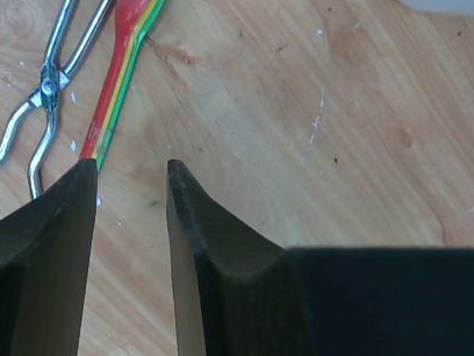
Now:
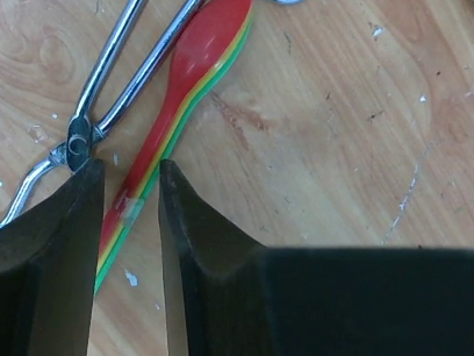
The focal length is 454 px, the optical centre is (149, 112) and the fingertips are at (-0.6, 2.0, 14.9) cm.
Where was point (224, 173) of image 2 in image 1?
[162, 104]
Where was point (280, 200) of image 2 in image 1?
[212, 124]
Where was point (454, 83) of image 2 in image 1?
[344, 16]
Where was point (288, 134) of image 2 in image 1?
[212, 67]
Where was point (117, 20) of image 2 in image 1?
out of view
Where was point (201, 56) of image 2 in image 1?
[136, 7]
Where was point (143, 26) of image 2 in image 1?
out of view
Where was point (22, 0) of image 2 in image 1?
out of view
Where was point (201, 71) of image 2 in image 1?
[137, 20]
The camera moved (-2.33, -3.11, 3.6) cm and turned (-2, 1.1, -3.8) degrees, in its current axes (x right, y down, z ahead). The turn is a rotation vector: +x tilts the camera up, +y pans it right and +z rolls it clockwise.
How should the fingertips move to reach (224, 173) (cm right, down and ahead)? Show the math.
Same point in image 1: (162, 104)
Lens distortion: small
With the camera's turn undone = (162, 104) rotated by (2, -1.1, 3.8) degrees = (154, 89)
Shift in y = 89 - 173 = -84 px
Pixels from centre = 89 - 112 = -23 px
Depth = (focal length * move down - pixels from centre * move ahead) / shift = (454 * (-3.11) - (-23) * 3.6) / (-84) = (-1411.94 - (-82.8)) / (-84) = -1329.14 / (-84) = 15.8 cm
Right of the camera = (x - centre x) * depth / focal length = (224 - 149) * 15.8 / 454 = 2.6 cm
Down from the camera = (y - centre y) * depth / focal length = (173 - 112) * 15.8 / 454 = 2.1 cm
From the fingertips = (right, down, depth) - fingertips = (2.6, 2.1, 15.8) - (-0.6, 2.0, 14.9) = (3.2, 0.1, 0.9) cm
Between the fingers? maybe
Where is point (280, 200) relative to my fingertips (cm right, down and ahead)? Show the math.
Same point in image 1: (212, 124)
Lens distortion: small
With the camera's turn undone = (212, 124) rotated by (2, -1.1, 3.8) degrees = (203, 112)
Shift in y = 112 - 200 = -88 px
Pixels from centre = 112 - 112 = 0 px
Depth = (focal length * move down - pixels from centre * move ahead) / shift = (454 * (-3.11) - 0 * 3.6) / (-88) = (-1411.94 - 0) / (-88) = -1411.94 / (-88) = 16.0 cm
Right of the camera = (x - centre x) * depth / focal length = (280 - 149) * 16.0 / 454 = 4.6 cm
Down from the camera = (y - centre y) * depth / focal length = (200 - 112) * 16.0 / 454 = 3.1 cm
From the fingertips = (right, down, depth) - fingertips = (4.6, 3.1, 16.0) - (-0.6, 2.0, 14.9) = (5.2, 1.1, 1.1) cm
Between the fingers? no
